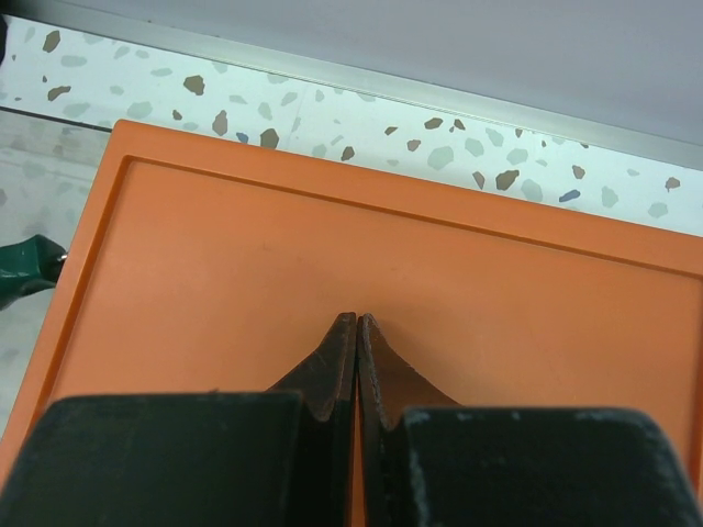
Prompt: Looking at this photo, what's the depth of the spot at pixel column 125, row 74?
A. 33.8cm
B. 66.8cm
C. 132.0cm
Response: A. 33.8cm

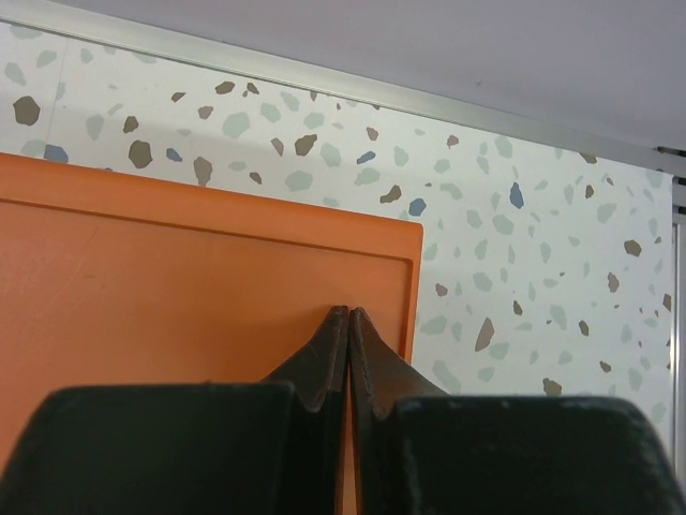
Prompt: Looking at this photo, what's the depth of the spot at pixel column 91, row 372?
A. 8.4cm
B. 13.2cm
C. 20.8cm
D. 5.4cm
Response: B. 13.2cm

